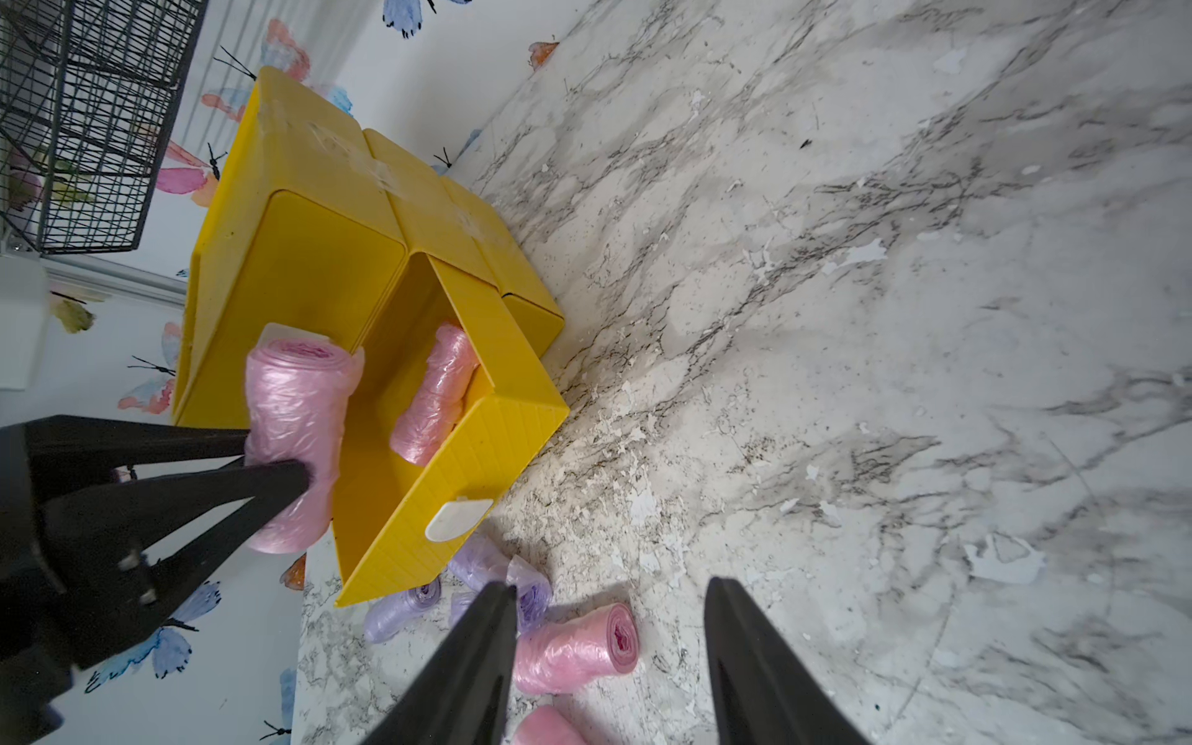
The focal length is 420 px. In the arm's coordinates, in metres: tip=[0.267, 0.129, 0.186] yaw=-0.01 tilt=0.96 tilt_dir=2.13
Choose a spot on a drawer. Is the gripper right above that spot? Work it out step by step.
Drawer: pixel (399, 548)
Spot straight below the gripper: (801, 551)
Offset right in the picture ≈ -0.204 m
Offset up in the picture ≈ -0.003 m
Picture right, in the arm's axes = (cos(yaw), sin(yaw)) = (cos(-0.01), sin(-0.01)) = (1.000, -0.010)
Picture up, in the arm's axes = (-sin(yaw), cos(yaw)) = (0.010, 1.000)
Move = offset right × picture right + offset up × picture up = -0.204 × (1.000, -0.010) + (-0.003) × (0.010, 1.000) = (-0.204, -0.001) m
Target = tip + move = (0.267, 0.129) + (-0.204, -0.001) = (0.063, 0.128) m
Length of the move = √((-0.204)² + (-0.001)²) = 0.204 m
Lined up (within 0.02 m)? 0.204 ≥ 0.02, so no
